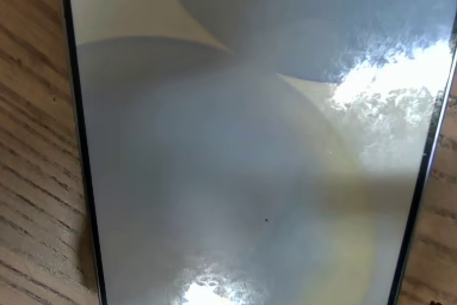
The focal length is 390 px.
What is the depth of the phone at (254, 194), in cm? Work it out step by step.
Real size ≈ 7.7 cm
Opposite edges: (87, 194), (422, 194)
Size in the image = 422 − 87 = 335 px
Distance from the camera = focal length × real size / size in the image = 390 × 7.7 / 335 = 9.0 cm
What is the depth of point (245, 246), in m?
0.093
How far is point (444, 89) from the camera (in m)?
0.077
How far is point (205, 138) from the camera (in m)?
0.083
